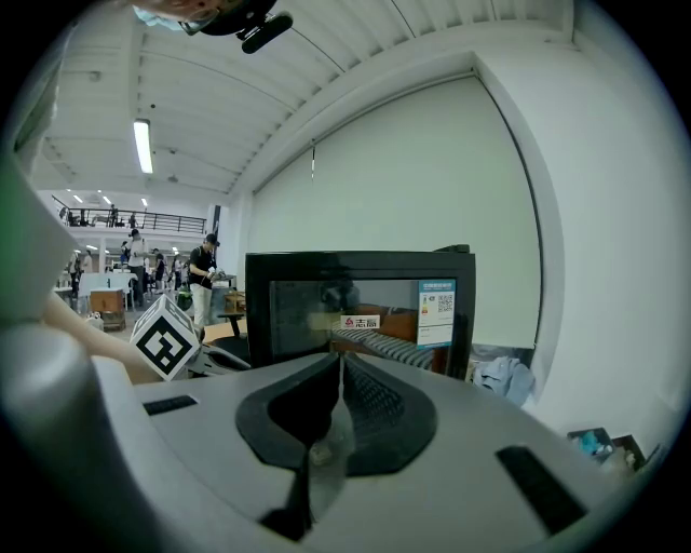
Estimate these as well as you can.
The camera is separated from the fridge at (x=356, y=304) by 9.4 inches.
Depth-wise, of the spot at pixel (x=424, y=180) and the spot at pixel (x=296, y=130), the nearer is the spot at pixel (x=424, y=180).
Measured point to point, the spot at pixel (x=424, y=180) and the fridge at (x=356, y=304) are 41.8 inches apart.
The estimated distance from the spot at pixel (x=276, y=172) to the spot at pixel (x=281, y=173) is 5.4 inches.
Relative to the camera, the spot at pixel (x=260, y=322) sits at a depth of 9.5 inches.
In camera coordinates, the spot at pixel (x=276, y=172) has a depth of 82.5 inches.
